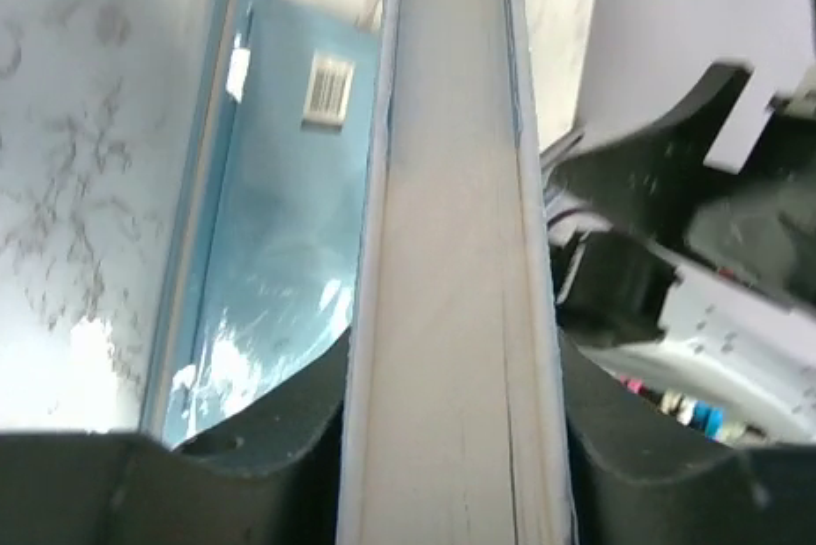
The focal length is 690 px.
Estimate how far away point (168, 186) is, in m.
0.250
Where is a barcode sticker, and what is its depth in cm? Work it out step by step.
Position in the image: (332, 74)
Edges: (322, 125), (335, 57)
Size in pixels = sqrt((335 - 322)^2 + (125 - 57)^2) = 69 px
Physical size ≈ 3.1 cm
Distance = focal length * physical size / size in pixels = 690 * 3.1 / 69 = 31.0 cm
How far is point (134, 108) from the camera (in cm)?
22.8
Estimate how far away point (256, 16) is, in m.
0.268
